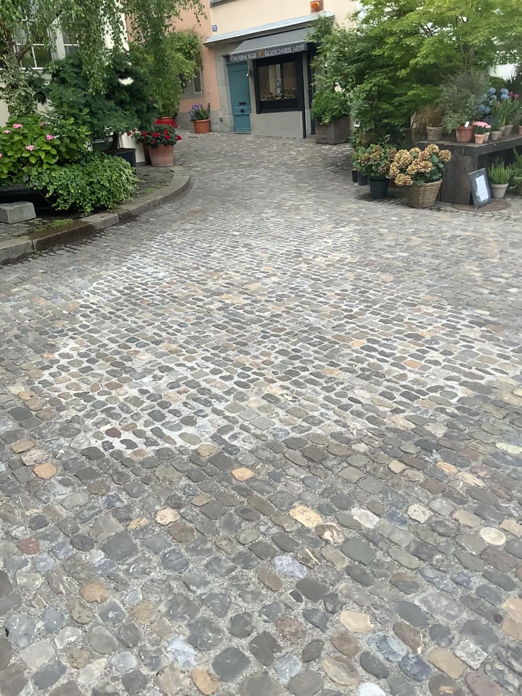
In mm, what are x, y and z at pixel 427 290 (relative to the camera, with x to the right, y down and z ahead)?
(1334, -395, 4621)

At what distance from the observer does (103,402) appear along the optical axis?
10.2 feet

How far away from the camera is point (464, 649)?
5.50ft

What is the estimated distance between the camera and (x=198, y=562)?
6.61 ft

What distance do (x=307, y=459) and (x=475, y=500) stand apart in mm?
713

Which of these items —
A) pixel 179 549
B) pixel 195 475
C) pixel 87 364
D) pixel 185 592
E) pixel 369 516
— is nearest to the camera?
pixel 185 592

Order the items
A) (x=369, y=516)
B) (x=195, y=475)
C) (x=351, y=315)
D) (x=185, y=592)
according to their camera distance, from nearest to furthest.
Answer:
1. (x=185, y=592)
2. (x=369, y=516)
3. (x=195, y=475)
4. (x=351, y=315)

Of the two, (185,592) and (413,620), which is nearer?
(413,620)

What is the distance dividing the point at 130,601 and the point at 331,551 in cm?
70

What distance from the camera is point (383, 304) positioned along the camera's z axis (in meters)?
4.36

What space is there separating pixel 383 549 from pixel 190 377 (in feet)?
5.36

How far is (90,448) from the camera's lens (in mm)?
2699

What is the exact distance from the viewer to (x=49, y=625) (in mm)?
1792

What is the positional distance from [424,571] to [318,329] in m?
2.19

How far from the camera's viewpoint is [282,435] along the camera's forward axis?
277 centimetres

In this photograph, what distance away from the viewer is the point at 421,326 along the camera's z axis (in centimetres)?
393

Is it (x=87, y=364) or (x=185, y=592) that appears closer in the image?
(x=185, y=592)

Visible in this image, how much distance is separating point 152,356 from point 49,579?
1.83m

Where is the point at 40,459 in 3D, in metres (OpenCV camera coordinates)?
(-1.00, 0.54, 2.64)

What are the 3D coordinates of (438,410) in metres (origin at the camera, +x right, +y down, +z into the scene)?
(0.90, 0.35, 2.91)

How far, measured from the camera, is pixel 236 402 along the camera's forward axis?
3.07 metres

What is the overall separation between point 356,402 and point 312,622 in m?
1.40

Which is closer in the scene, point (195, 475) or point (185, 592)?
point (185, 592)
